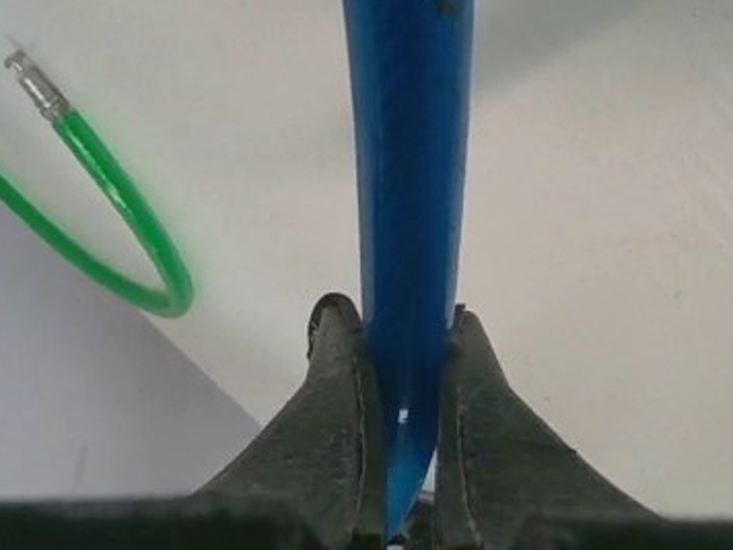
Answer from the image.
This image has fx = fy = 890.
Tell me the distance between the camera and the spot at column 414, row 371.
11.1 cm
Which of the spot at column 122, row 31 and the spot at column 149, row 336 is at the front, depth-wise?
the spot at column 122, row 31
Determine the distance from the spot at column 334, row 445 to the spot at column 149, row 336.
70.2 cm
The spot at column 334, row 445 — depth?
9.0 cm
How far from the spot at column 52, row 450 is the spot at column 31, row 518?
74.8 cm
